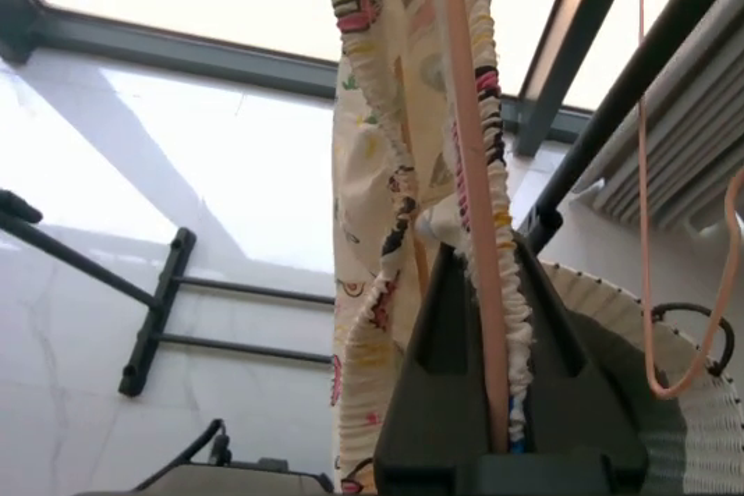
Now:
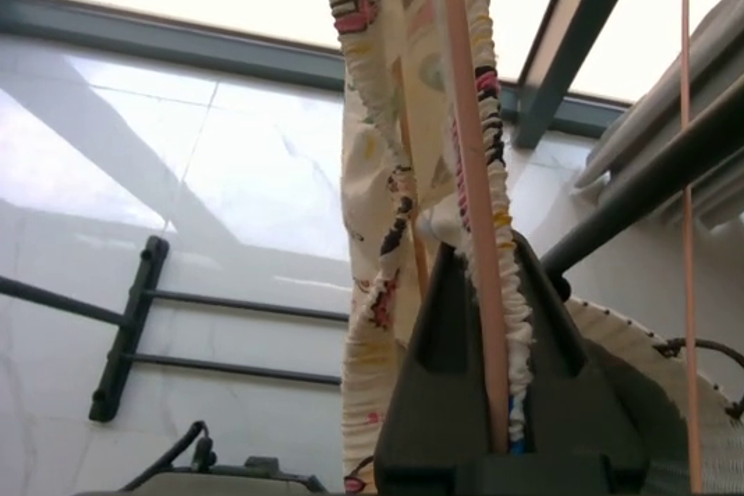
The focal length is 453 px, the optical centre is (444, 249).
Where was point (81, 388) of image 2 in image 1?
[112, 364]
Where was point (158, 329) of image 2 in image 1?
[183, 312]
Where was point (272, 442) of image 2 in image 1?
[287, 419]
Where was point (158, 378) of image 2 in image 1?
[182, 357]
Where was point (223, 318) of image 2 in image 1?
[245, 303]
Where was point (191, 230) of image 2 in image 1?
[217, 223]
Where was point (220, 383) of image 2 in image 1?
[240, 363]
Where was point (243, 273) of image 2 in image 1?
[264, 262]
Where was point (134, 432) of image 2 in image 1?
[159, 407]
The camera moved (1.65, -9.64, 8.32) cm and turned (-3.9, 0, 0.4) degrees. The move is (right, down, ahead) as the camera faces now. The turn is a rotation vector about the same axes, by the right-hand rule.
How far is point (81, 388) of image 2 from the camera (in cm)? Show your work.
Same point in image 1: (112, 364)
Lens distortion: too large to triangulate
Depth ~ 94.1 cm
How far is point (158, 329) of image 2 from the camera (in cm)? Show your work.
Same point in image 1: (183, 312)
Lens distortion: small
Without the rotation = (183, 312) rotated by (3.9, 0, -0.4) degrees = (185, 283)
Parallax in y = 283 - 329 = -46 px
Pixels from centre = 283 - 249 = 34 px
Depth = (focal length * move down - pixels from centre * move ahead) / parallax = (453 * (-9.64) - 34 * 8.32) / (-46) = (-4366.92 - 282.88) / (-46) = -4649.8 / (-46) = 101.1 cm
